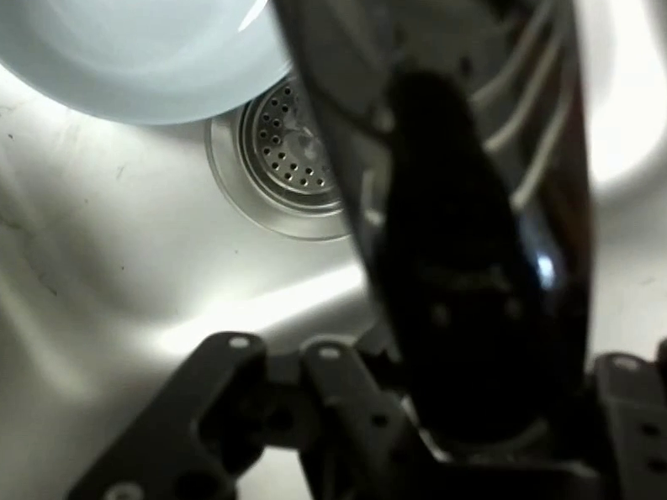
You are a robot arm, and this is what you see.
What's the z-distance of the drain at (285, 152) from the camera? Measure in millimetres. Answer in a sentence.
The drain at (285, 152) sits about 357 mm away.

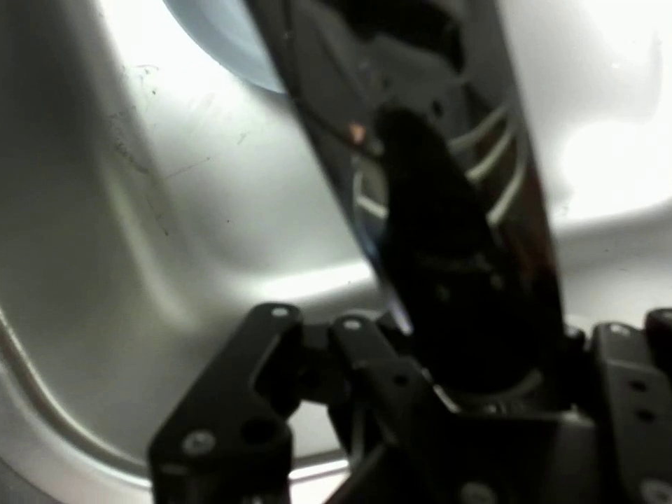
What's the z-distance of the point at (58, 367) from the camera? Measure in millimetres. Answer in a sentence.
The point at (58, 367) sits about 246 mm away.

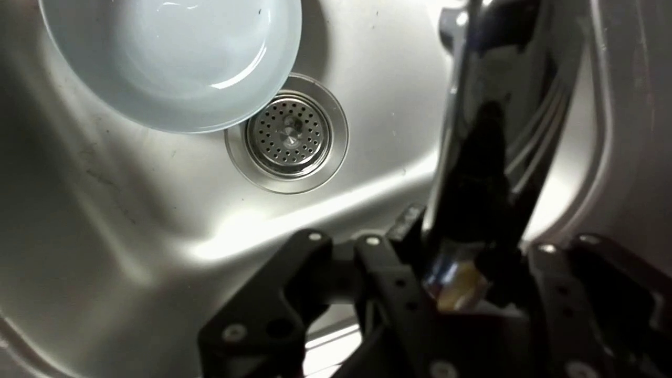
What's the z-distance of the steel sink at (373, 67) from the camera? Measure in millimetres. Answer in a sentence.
The steel sink at (373, 67) sits about 374 mm away.

